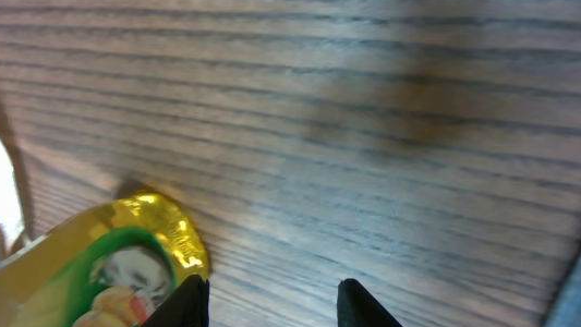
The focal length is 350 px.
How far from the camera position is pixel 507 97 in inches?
3.90

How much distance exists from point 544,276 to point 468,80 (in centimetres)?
7.2

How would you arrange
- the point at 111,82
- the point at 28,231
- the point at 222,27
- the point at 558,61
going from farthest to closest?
1. the point at 28,231
2. the point at 111,82
3. the point at 222,27
4. the point at 558,61

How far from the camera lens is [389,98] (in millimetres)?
108

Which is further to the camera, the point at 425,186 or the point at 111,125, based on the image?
the point at 111,125

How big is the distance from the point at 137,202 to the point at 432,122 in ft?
0.388

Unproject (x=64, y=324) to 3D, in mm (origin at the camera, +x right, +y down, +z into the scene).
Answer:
(-66, 47, 101)

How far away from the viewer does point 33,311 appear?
9.7cm

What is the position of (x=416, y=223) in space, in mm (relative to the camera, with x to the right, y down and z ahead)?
(44, 21, 123)

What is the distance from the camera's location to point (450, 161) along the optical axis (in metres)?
0.111

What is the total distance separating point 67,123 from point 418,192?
147mm

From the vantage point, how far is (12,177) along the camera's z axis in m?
0.169

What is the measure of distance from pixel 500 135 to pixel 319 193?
0.196 feet

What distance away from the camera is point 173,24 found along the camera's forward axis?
11.9 cm

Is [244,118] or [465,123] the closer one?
[465,123]

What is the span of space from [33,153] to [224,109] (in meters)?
0.110

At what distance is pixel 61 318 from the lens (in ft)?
0.332

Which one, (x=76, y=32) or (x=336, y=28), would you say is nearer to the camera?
(x=336, y=28)

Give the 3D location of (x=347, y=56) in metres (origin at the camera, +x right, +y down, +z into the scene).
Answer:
(0.017, -0.032, 0.107)

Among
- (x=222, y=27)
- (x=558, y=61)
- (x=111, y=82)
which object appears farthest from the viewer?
(x=111, y=82)

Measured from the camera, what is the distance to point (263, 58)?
0.115 m

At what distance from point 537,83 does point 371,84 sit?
4.4cm

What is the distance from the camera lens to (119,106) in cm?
14.0
